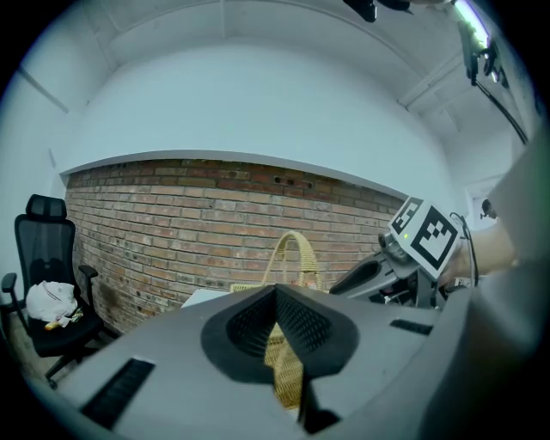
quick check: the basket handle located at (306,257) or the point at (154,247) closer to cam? The basket handle located at (306,257)
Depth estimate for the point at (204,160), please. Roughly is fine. 65 centimeters
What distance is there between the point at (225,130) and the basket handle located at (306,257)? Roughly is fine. 68 centimeters
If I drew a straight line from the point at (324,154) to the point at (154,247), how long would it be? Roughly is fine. 106 centimeters
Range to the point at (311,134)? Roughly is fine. 61 centimeters
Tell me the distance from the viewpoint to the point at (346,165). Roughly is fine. 63 centimeters
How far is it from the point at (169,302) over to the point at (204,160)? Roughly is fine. 85 centimeters
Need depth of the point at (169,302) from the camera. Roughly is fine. 56 centimeters
